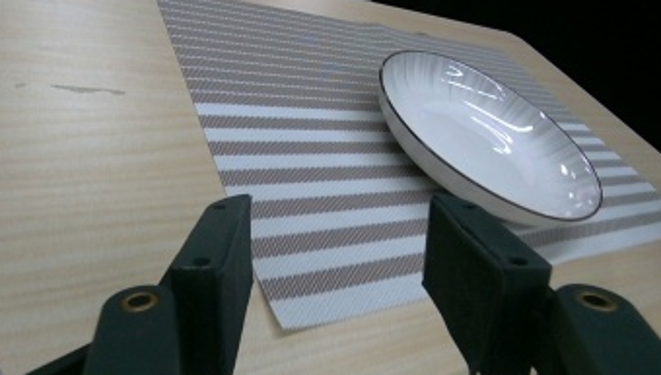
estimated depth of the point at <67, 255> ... 158 mm
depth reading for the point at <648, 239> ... 368 mm
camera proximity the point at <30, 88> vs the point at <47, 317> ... the point at <47, 317>
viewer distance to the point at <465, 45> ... 539 mm
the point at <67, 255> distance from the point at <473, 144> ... 303 mm
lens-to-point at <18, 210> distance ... 162 mm
